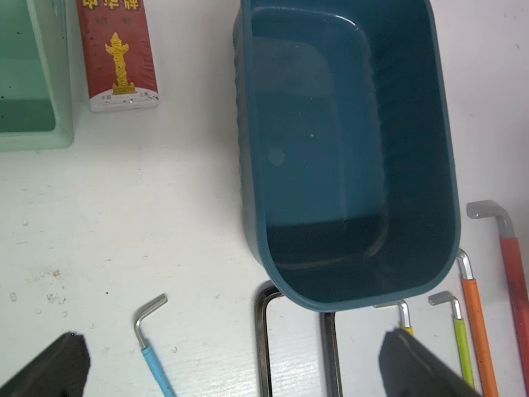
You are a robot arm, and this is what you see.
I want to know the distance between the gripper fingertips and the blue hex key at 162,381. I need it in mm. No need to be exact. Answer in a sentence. From the end effector fingertips to the blue hex key at 162,381 it is 164 mm.
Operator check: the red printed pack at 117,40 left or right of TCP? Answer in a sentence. To reach the red printed pack at 117,40, the hand has to go left.
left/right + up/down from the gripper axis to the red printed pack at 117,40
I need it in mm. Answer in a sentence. The in-plane displacement from the gripper axis to the red printed pack at 117,40 amounts to 86 mm to the left and 64 mm up.
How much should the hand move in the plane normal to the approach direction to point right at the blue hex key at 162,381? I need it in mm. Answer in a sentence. The alignment correction needed for the blue hex key at 162,381 in the gripper frame is 52 mm to the left and 138 mm down.
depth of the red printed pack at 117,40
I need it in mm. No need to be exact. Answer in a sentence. The red printed pack at 117,40 is at a depth of 227 mm.
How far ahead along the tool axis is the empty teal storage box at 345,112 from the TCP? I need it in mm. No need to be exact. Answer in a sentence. The forward distance from the fingertips along the tool axis to the empty teal storage box at 345,112 is 222 mm.
